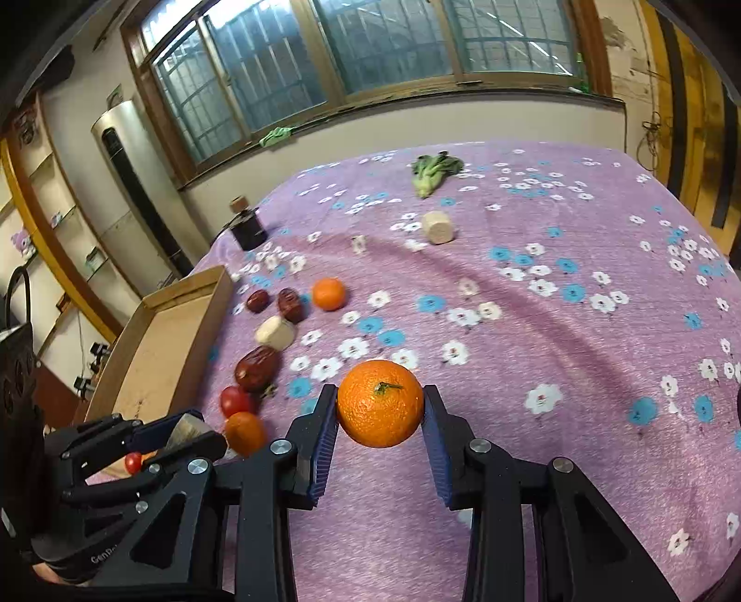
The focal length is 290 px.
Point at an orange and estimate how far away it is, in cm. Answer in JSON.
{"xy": [379, 396], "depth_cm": 10.2}
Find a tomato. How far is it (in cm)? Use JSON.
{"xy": [232, 400], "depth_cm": 20.0}
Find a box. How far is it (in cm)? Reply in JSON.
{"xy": [150, 379], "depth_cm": 27.7}
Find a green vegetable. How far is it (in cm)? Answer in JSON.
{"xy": [430, 170], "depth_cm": 41.9}
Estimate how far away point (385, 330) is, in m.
0.241
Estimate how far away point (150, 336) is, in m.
0.348
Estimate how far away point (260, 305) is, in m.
0.310
